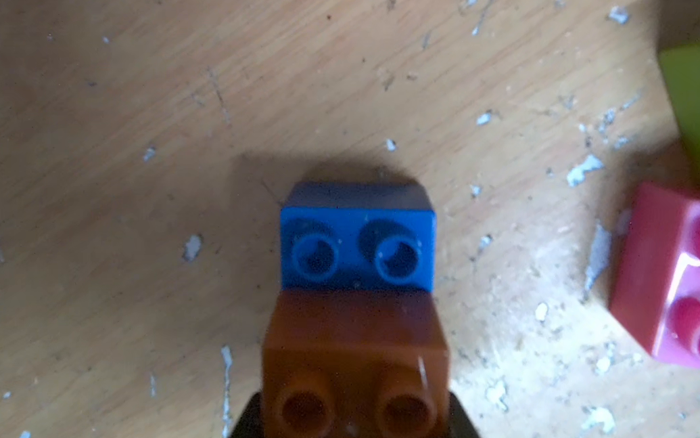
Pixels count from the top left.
From where the picture was taken, the surface at (665, 33) is about 9.7cm away.
The depth of the blue square brick at (358, 246) is 9.2cm.
In this image, the depth of the surface at (525, 246) is roughly 11.2cm.
The Euclidean distance from the surface at (193, 146) to the surface at (106, 379) measures 6.6cm.
Of the surface at (322, 120) and the surface at (106, 379), nearest the camera position is the surface at (322, 120).
The depth of the surface at (193, 146) is 11.0cm.
